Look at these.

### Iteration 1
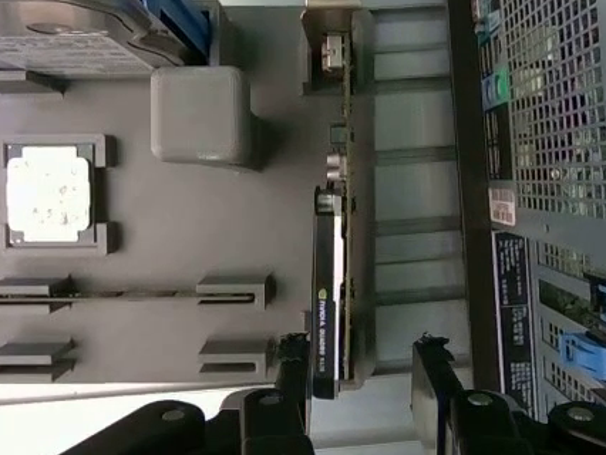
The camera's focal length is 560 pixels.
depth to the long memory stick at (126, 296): 0.30 meters.
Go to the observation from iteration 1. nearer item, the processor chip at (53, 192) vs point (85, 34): Point (85, 34).

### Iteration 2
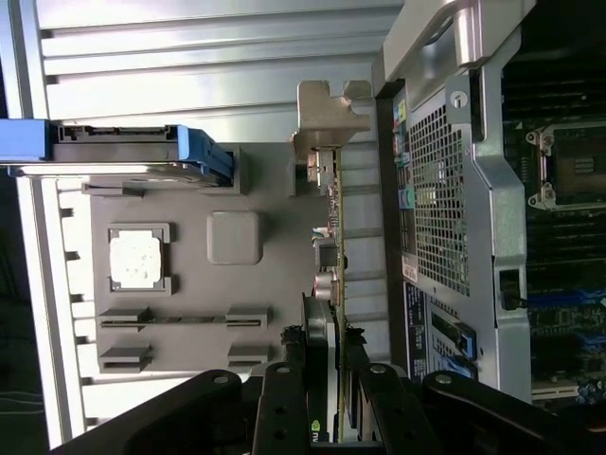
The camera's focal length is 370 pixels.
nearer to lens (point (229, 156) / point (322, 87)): Point (322, 87).
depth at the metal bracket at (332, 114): 0.12 meters.

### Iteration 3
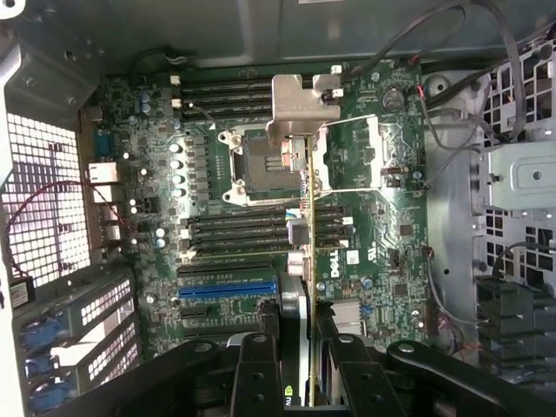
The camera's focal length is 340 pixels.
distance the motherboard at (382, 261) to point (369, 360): 0.25 meters.
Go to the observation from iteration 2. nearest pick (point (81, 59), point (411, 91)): Point (411, 91).
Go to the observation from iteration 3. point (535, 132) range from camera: 0.27 meters.

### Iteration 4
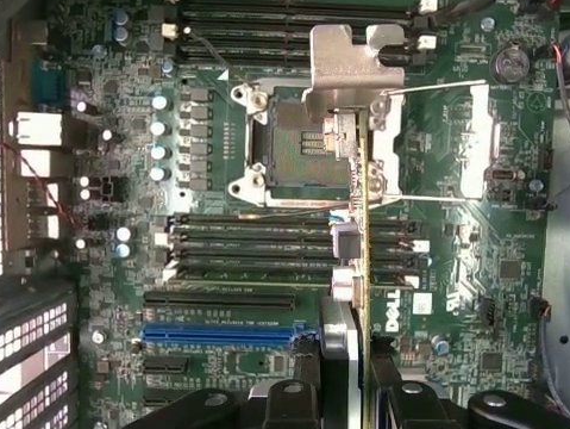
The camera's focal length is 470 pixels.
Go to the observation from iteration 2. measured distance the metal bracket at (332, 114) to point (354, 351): 0.08 meters.

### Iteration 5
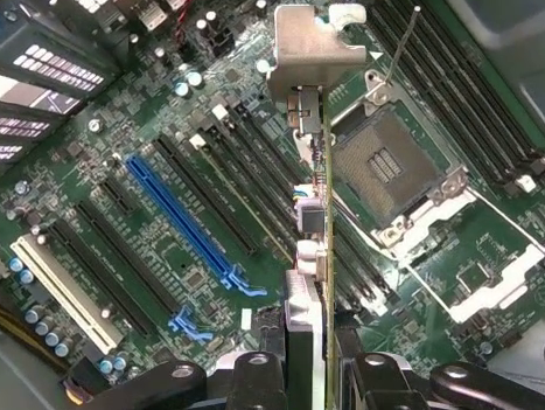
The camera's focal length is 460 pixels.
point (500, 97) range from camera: 0.27 meters.
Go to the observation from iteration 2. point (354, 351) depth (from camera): 0.13 meters.
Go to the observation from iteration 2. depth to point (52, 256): 0.34 meters.
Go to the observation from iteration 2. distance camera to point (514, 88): 0.32 meters.
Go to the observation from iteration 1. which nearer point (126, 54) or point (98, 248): Point (126, 54).
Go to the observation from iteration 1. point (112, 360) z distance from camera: 0.32 meters.
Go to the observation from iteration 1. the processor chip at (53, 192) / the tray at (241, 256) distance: 0.10 meters.
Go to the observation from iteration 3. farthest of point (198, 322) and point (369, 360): Point (198, 322).
